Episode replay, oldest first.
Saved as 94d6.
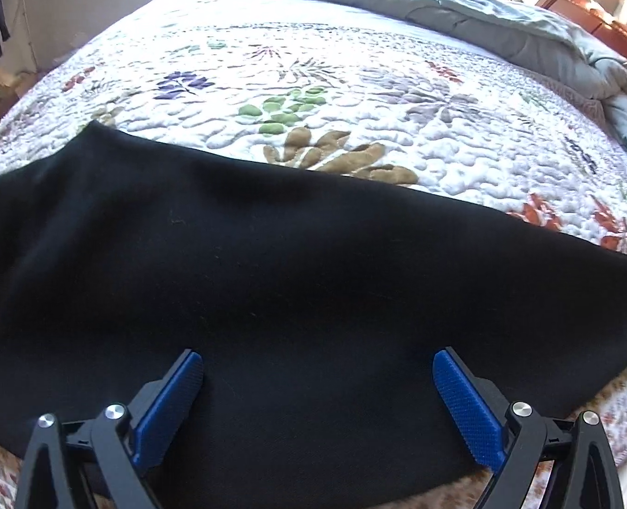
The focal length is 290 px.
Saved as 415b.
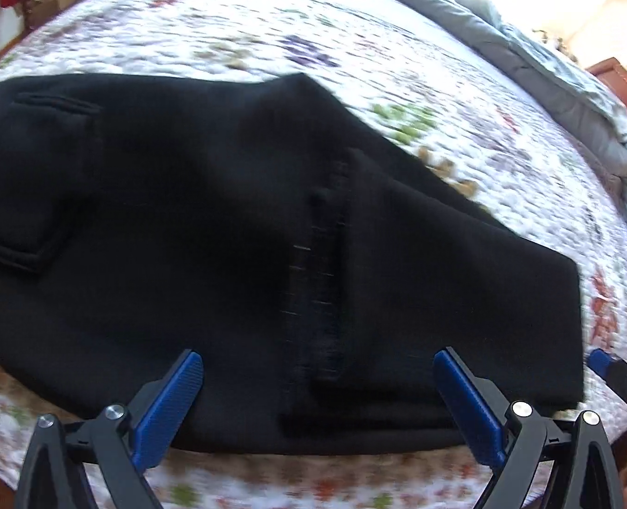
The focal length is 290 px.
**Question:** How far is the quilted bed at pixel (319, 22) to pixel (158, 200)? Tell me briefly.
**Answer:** ~38.5 cm

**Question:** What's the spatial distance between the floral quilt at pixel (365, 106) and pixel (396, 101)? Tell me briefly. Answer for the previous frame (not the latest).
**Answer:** ~4.2 cm

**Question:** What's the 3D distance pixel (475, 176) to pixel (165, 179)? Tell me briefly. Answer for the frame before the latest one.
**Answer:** Around 23.1 cm.

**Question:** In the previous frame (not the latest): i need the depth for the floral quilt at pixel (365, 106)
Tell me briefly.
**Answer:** I'd say 24.2 cm.

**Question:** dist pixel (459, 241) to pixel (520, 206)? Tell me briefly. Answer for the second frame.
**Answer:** About 19.5 cm, straight-line.

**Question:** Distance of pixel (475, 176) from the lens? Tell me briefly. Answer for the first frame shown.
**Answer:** Looks like 20.9 cm.

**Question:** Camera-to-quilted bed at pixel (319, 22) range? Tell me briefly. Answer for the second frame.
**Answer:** Roughly 32.1 cm.

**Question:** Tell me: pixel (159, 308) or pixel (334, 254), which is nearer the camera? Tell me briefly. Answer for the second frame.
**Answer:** It looks like pixel (159, 308) is nearer.

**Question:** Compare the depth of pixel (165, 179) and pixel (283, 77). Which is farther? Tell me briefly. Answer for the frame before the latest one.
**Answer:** Pixel (283, 77), by depth.

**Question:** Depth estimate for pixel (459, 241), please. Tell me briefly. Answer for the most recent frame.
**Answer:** Approximately 15.0 cm.

